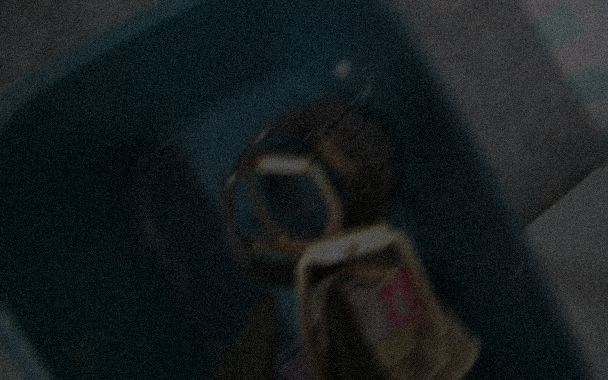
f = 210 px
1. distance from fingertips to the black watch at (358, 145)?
2.8 inches.
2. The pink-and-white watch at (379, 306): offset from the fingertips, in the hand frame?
1.3 inches to the right / 0.2 inches up / 0.1 inches back.
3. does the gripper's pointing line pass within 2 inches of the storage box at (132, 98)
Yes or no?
No.
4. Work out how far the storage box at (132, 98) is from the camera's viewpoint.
3.6 inches.
